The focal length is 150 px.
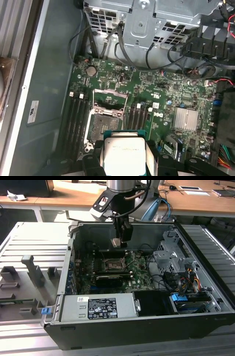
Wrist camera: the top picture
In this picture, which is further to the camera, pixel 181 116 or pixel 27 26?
pixel 181 116

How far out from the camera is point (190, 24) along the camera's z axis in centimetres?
23.5

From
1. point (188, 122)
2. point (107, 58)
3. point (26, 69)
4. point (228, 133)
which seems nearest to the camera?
point (26, 69)

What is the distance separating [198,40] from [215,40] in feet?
0.089

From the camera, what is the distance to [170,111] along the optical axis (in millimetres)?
301

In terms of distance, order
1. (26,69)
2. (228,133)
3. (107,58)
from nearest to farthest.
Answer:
(26,69), (228,133), (107,58)

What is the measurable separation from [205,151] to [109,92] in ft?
0.750

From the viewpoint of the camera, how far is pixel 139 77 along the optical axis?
1.007ft

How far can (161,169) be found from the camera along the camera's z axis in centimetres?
9.3

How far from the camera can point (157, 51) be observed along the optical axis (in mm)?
324

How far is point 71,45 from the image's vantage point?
0.918 ft

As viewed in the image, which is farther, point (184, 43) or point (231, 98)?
point (184, 43)

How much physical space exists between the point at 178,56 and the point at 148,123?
0.164 meters

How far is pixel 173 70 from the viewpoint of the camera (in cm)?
32.0

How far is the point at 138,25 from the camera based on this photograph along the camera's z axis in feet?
0.756

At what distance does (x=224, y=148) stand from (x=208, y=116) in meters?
0.065

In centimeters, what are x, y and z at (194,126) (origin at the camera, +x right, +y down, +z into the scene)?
(15.6, 7.3, 28.9)

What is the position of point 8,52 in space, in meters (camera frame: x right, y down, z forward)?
(-0.251, -0.085, 0.334)

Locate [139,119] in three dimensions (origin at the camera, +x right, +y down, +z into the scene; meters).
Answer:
(0.047, 0.061, 0.294)

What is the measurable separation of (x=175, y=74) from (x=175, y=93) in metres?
0.040

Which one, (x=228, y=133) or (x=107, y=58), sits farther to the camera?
(x=107, y=58)

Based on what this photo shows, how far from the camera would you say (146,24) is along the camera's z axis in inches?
9.08

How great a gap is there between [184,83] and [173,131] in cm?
10.3
